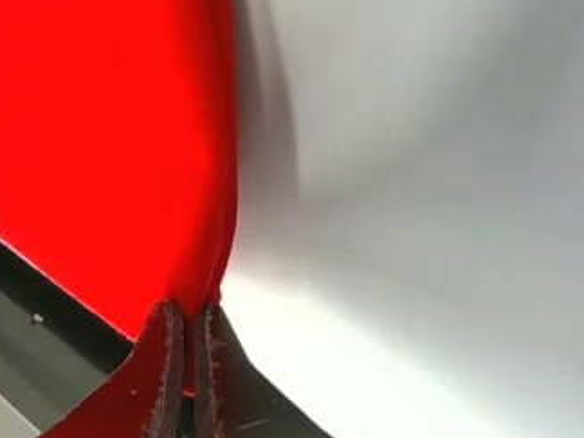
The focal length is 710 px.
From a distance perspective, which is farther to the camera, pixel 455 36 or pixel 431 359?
pixel 431 359

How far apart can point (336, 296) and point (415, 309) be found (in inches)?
0.76

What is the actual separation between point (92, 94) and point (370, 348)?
0.277 ft

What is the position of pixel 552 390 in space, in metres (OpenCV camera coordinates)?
(0.047, 0.031, 0.133)

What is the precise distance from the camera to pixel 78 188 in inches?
6.98

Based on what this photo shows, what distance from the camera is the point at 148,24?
5.41 inches

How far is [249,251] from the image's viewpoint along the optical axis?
16.7 centimetres

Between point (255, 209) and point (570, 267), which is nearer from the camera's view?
point (570, 267)

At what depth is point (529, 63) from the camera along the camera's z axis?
10.8 centimetres

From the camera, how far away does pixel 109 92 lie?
0.15 metres

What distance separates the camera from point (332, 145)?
13.7 cm

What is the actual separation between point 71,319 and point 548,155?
0.669ft

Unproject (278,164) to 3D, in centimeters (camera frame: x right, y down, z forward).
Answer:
(-0.3, -1.1, 14.8)

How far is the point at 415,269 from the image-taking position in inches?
5.48

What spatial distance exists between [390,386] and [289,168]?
0.179ft

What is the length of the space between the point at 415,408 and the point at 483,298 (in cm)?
3.9

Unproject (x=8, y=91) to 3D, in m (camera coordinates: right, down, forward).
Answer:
(-0.074, -0.034, 0.180)

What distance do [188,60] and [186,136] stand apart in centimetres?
1.6

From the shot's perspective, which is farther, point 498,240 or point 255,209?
point 255,209

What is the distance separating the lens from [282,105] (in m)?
0.14

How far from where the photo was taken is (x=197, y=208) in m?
0.15
